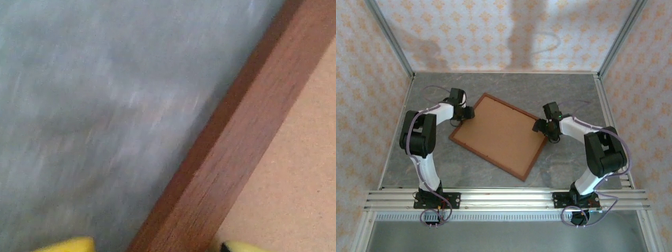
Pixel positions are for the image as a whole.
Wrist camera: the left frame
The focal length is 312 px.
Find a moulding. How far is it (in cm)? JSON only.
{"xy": [240, 118], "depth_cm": 8.7}
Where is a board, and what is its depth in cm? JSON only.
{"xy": [334, 151], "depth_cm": 11.4}
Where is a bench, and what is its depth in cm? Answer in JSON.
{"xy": [235, 142], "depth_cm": 8.7}
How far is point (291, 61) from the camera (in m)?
0.091
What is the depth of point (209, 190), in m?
0.086
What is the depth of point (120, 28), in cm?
9.4
